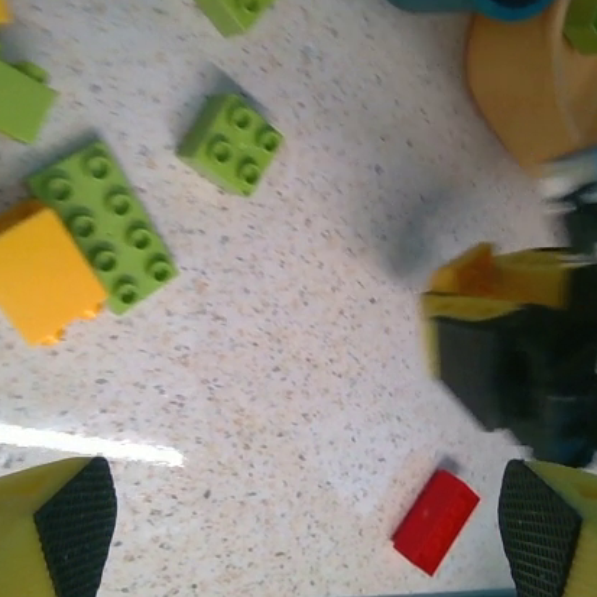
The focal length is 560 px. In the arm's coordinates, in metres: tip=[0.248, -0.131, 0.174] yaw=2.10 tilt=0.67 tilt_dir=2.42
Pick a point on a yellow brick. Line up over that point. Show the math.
Yellow brick: at (28, 260)
Going straight down, the gripper lands at: (80, 297)
Gap right in the image ≈ -0.014 m
Gap up in the image ≈ 0.015 m
Image right, in the arm's axes = (cos(yaw), sin(yaw)) = (cos(2.10), sin(2.10)) = (-0.505, 0.863)
Image up, in the arm's axes = (-sin(yaw), cos(yaw)) = (-0.863, -0.505)
Move = gap right · image right + gap up · image up = -0.014 · (-0.505, 0.863) + 0.015 · (-0.863, -0.505) = (-0.006, -0.020) m
Target = tip + move = (0.248, -0.131) + (-0.006, -0.020) = (0.242, -0.151) m
Length of the move = √((-0.006)² + (-0.020)²) = 0.021 m
Lined up before moving (within 0.02 m)? 0.021 ≥ 0.02, so no
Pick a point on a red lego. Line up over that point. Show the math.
Red lego: at (445, 505)
Going straight down, the gripper lands at: (80, 297)
Gap right in the image ≈ 0.221 m
Gap up in the image ≈ -0.192 m
Image right, in the arm's axes = (cos(yaw), sin(yaw)) = (cos(2.10), sin(2.10)) = (-0.505, 0.863)
Image up, in the arm's axes = (-sin(yaw), cos(yaw)) = (-0.863, -0.505)
Move = gap right · image right + gap up · image up = 0.221 · (-0.505, 0.863) + (-0.192) · (-0.863, -0.505) = (0.054, 0.288) m
Target = tip + move = (0.248, -0.131) + (0.054, 0.288) = (0.302, 0.157) m
Length of the move = √(0.054² + 0.288²) = 0.293 m
Lined up before moving (within 0.02 m)? 0.293 ≥ 0.02, so no
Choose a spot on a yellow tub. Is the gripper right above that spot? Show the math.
Yellow tub: at (551, 100)
Going straight down, the gripper lands at: (80, 297)
Gap right in the image ≈ 0.226 m
Gap up in the image ≈ 0.068 m
Image right, in the arm's axes = (cos(yaw), sin(yaw)) = (cos(2.10), sin(2.10)) = (-0.505, 0.863)
Image up, in the arm's axes = (-sin(yaw), cos(yaw)) = (-0.863, -0.505)
Move = gap right · image right + gap up · image up = 0.226 · (-0.505, 0.863) + 0.068 · (-0.863, -0.505) = (-0.173, 0.161) m
Target = tip + move = (0.248, -0.131) + (-0.173, 0.161) = (0.075, 0.030) m
Length of the move = √((-0.173)² + 0.161²) = 0.236 m
Lined up (within 0.02 m)? 0.236 ≥ 0.02, so no
